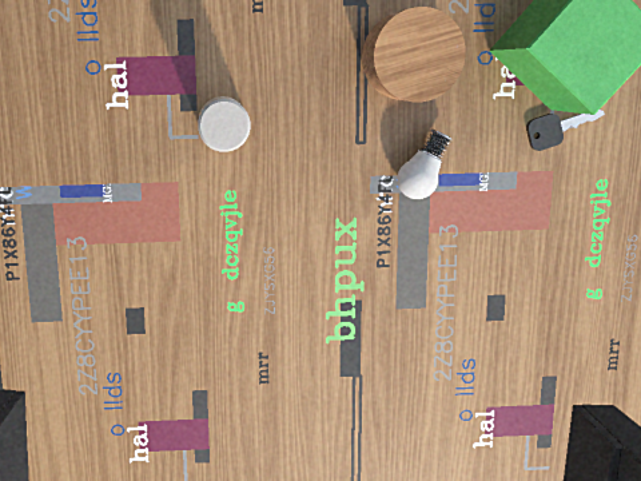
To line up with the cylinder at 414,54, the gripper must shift right.
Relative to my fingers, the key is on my right.
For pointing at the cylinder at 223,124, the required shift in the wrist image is up.
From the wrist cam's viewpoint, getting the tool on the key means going up.
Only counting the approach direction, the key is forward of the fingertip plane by 30 centimeters.
